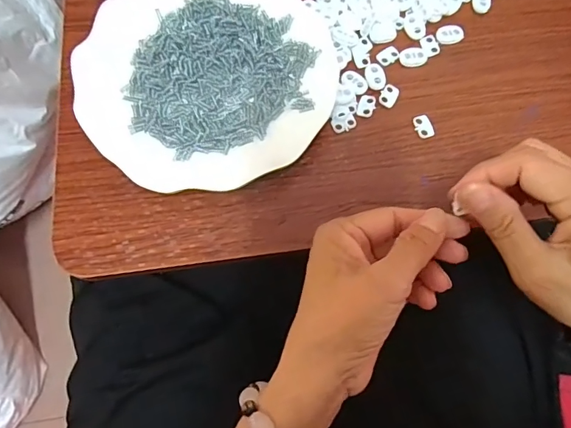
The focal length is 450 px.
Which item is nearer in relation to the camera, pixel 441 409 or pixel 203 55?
pixel 203 55

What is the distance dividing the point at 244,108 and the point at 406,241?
0.165m

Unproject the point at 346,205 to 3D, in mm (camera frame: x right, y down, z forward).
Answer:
(45, -7, 321)

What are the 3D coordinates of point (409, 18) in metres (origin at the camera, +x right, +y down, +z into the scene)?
(0.103, -0.162, 0.357)

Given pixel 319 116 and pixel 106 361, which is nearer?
pixel 319 116

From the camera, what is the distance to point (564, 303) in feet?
0.736

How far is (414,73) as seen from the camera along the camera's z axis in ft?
1.137

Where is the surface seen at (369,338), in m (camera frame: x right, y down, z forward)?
(0.042, 0.061, 0.219)

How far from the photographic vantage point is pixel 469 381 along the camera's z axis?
0.383m

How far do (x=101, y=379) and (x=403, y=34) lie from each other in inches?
15.24

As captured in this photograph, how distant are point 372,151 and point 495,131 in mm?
99

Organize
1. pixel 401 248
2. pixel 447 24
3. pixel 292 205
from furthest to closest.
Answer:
pixel 447 24 > pixel 292 205 > pixel 401 248

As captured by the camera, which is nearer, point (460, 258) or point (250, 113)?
point (460, 258)

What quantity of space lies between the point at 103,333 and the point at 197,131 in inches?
8.35

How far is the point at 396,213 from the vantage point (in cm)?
26.2

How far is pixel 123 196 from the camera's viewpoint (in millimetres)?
326

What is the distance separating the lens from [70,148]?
1.102 ft

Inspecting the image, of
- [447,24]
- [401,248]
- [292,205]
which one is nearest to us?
[401,248]

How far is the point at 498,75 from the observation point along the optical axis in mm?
350

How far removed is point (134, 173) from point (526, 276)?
24.8 cm

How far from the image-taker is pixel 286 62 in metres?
0.338

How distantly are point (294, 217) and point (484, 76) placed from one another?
0.197 meters

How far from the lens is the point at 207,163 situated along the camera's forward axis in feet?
1.037
